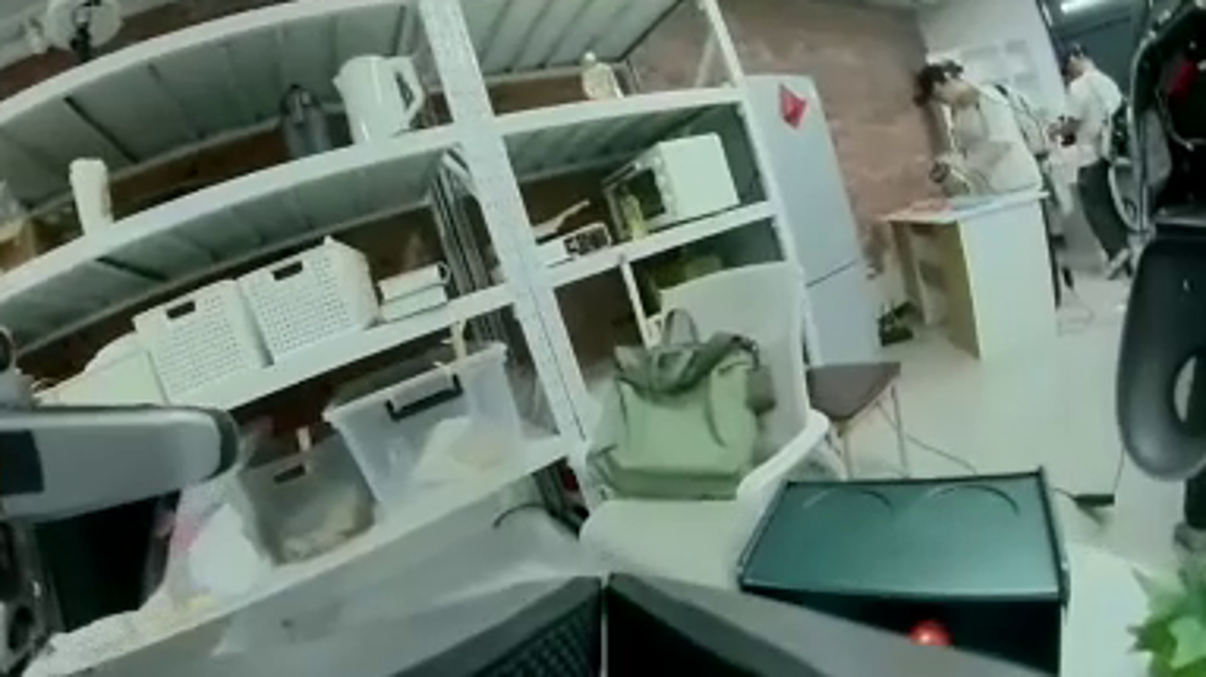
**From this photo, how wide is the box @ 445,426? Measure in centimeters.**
It's about 39.2 centimeters across.

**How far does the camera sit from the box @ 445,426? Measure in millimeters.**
I'd estimate 1045 millimeters.

